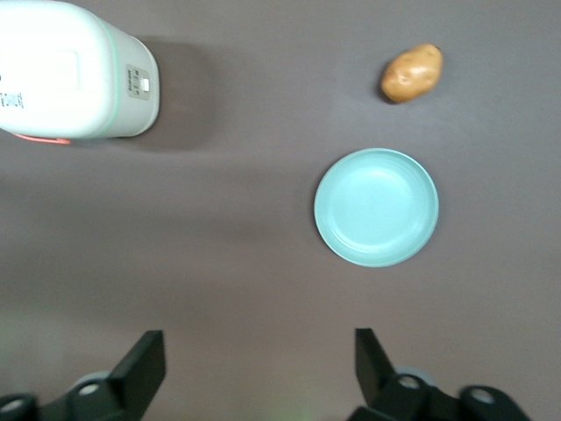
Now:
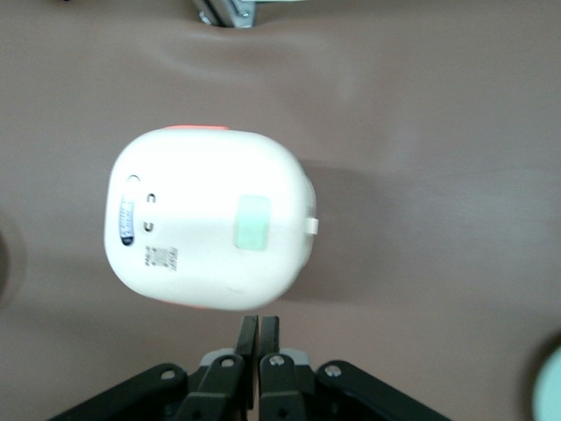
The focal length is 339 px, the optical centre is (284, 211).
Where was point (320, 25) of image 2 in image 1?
out of view
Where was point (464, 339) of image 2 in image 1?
[273, 171]
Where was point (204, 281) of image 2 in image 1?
[45, 115]
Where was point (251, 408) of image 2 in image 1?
on the gripper
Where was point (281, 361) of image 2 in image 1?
on the gripper
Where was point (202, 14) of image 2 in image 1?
out of view
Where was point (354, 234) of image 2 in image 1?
[193, 97]
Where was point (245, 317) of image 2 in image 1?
on the gripper
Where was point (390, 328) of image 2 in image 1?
[223, 167]
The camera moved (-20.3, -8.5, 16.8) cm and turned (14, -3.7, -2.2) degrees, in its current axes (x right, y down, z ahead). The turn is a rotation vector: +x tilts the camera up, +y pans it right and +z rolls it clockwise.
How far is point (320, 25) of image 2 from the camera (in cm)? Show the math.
Match in image 1: out of view, so can't triangulate
Depth by eye ≈ 45.5 cm
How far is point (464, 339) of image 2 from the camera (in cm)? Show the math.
Match in image 1: (273, 171)
Lens distortion: small
With the camera's turn undone = (273, 171) rotated by (-14, 3.7, 2.2) degrees = (295, 254)
Parallax in x = 295 - 464 = -169 px
Pixels from centre = 295 - 284 = 11 px
Depth = (focal length * move right - pixels from centre * move ahead) / parallax = (339 * (-20.3) - 11 * 16.8) / (-169) = (-6881.7 - 184.8) / (-169) = -7066.5 / (-169) = 41.8 cm
